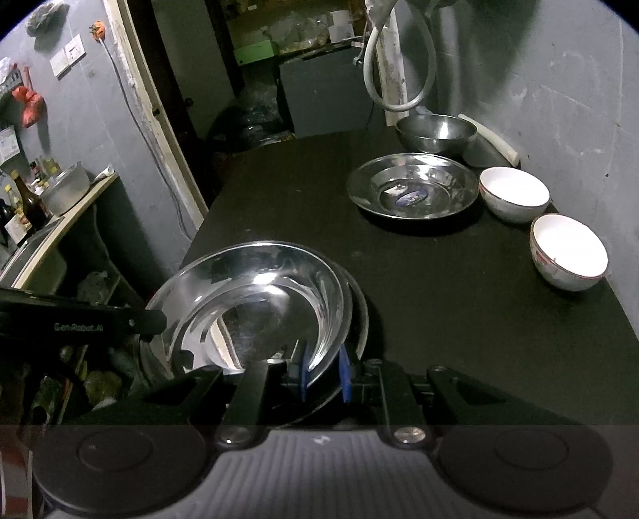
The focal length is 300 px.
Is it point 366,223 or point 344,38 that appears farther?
point 344,38

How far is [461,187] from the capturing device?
33.0 cm

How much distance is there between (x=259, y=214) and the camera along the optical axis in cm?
40.6

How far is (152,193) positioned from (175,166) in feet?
0.480

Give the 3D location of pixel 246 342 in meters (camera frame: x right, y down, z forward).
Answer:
(-0.056, 0.064, 0.218)

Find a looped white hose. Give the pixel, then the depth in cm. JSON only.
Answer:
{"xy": [369, 73], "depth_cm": 59.0}

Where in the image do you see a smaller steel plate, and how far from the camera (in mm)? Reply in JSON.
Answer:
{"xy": [414, 191], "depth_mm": 368}

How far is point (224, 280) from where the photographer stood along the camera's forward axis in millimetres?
254

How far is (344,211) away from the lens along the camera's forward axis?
1.207 feet

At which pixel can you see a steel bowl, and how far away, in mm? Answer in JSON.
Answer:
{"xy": [436, 131], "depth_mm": 432}

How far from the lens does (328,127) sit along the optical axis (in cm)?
117.6

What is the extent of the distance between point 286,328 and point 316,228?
0.538ft

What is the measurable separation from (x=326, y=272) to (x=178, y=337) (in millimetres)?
132

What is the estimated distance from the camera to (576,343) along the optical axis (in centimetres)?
17.3

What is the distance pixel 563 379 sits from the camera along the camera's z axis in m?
0.158

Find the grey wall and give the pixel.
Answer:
(560, 99)

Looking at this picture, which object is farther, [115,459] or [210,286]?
[210,286]

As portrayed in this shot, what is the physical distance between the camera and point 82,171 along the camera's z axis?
2.627 ft

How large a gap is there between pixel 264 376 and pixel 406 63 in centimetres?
85.3

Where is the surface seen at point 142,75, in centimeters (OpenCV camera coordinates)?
(-56.6, -60.1, 69.3)

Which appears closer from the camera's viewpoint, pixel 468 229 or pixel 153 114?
pixel 468 229
